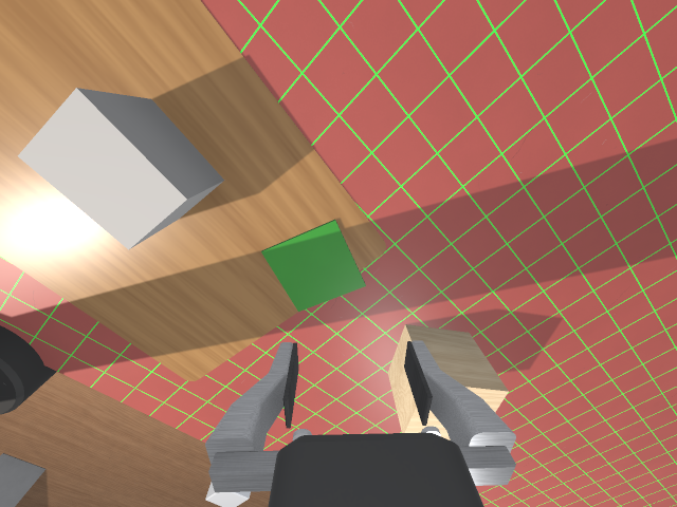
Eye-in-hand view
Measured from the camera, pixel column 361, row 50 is 14.0 cm away.
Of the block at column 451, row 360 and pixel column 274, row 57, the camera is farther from the block at column 451, row 360.
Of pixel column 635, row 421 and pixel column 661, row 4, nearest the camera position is pixel column 661, row 4.
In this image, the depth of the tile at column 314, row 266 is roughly 18.8 cm.
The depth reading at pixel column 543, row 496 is 33.9 cm.
